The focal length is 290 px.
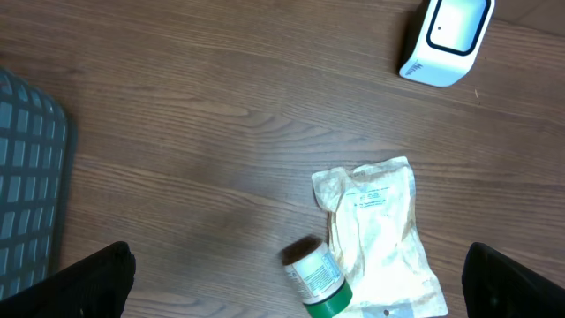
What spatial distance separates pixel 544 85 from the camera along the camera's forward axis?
48.5 centimetres

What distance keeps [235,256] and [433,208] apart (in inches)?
12.32

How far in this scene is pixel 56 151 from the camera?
0.370 metres

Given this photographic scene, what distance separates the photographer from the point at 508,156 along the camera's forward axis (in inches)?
18.39

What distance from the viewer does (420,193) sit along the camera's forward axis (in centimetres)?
44.8

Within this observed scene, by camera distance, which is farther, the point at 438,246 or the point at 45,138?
the point at 438,246

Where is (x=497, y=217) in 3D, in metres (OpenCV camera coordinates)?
(0.342, 0.093, 0.456)

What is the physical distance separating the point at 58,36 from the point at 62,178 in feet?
0.705

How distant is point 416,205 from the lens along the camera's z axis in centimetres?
44.7

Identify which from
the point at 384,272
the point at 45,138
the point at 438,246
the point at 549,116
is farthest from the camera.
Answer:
the point at 549,116

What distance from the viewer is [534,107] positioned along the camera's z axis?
479 mm

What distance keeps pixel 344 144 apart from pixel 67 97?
41.9 cm

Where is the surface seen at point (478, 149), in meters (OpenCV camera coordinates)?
(0.318, -0.017, 0.464)

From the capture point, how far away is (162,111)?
1.401 ft

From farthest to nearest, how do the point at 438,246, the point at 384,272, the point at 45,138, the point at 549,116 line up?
the point at 549,116 → the point at 438,246 → the point at 384,272 → the point at 45,138

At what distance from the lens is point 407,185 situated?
42.0 centimetres

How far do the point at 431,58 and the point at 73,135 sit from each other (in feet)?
1.731

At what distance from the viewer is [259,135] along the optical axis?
43.6 centimetres

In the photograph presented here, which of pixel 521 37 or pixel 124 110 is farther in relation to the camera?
pixel 521 37

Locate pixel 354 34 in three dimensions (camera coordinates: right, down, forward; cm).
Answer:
(11.4, -20.5, 46.4)

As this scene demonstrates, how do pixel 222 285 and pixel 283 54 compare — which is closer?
pixel 222 285

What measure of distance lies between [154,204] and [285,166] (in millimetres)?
199

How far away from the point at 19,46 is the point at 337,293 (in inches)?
22.46
